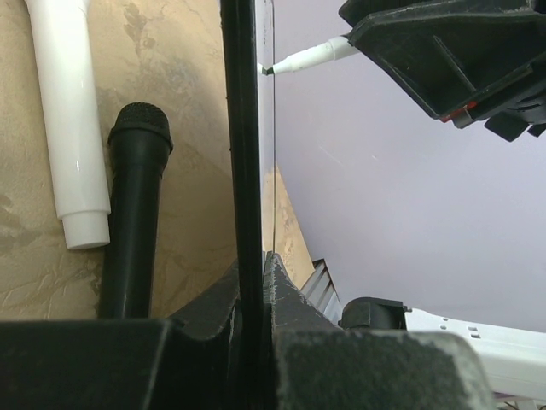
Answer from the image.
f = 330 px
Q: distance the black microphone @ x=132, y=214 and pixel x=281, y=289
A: roughly 17.4 cm
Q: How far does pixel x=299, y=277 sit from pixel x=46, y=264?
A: roughly 41.3 cm
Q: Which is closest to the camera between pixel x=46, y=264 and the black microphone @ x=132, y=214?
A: pixel x=46, y=264
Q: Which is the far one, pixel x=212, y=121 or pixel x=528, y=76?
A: pixel x=212, y=121
